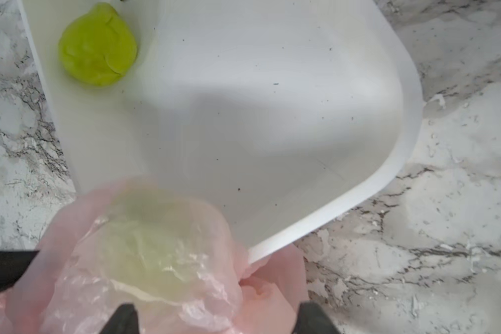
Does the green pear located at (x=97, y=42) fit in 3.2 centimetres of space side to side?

nope

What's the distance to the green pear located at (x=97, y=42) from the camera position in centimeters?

approximately 30.2 centimetres

